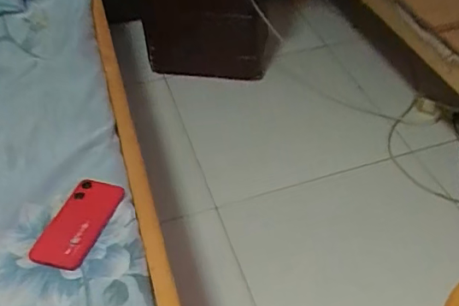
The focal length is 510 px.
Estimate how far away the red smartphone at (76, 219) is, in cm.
77.0
